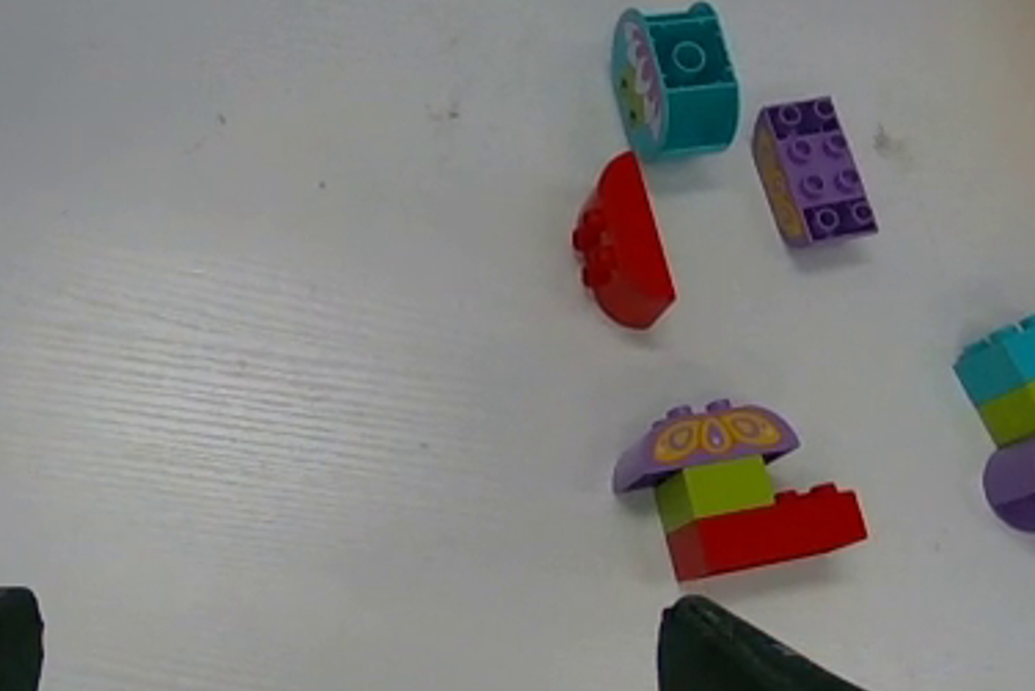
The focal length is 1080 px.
> Is the teal lego near (675,83) too big across to fit between gripper fingers set to 11 cm? Return JSON.
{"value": false}
> Please say which way the purple two-by-four brick near (816,158) must be moved horizontally for it to be centred in this photo. Return JSON.
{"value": "left"}
